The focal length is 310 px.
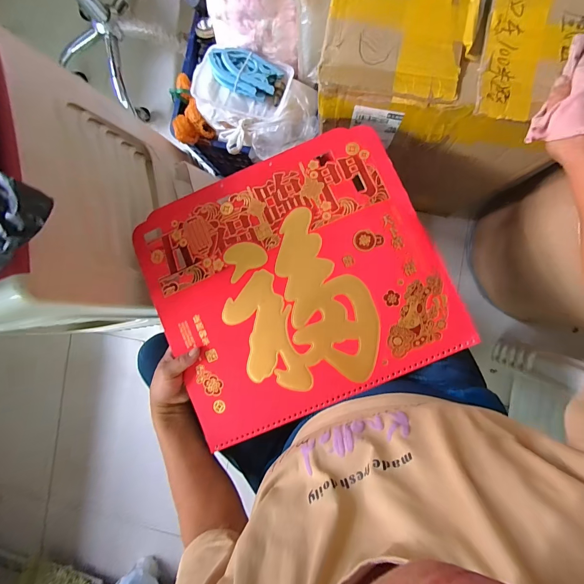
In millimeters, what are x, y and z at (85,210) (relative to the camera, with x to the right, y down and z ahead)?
(-282, -111, 426)

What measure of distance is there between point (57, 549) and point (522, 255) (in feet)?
5.751

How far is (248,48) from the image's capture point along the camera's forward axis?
64.5cm

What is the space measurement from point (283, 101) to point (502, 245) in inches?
23.12

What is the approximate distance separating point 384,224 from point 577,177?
0.710 feet

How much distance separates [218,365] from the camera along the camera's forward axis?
0.466 meters

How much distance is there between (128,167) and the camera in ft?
1.751

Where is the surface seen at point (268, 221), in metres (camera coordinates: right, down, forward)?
(-0.035, -0.106, 0.469)

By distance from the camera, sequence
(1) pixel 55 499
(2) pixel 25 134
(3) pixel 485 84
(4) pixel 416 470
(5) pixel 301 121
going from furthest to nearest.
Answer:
(1) pixel 55 499 > (5) pixel 301 121 > (3) pixel 485 84 > (2) pixel 25 134 > (4) pixel 416 470

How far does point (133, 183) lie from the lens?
1.760 feet

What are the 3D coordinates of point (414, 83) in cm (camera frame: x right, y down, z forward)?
(16.6, -28.4, 42.4)

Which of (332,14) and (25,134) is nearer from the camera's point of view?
(25,134)

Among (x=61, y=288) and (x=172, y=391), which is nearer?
(x=61, y=288)

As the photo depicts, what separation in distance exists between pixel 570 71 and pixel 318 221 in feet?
1.183

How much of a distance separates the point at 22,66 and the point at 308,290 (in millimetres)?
440

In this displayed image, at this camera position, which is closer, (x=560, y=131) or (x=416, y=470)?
(x=416, y=470)

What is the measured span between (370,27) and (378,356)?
0.461 m

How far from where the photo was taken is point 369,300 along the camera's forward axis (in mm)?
446

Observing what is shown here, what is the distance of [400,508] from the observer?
23.8 centimetres

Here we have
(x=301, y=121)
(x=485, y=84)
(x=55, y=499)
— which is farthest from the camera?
(x=55, y=499)

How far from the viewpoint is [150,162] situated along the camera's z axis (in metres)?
0.598

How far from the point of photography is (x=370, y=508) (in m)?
0.262

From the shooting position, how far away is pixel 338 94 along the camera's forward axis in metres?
0.455
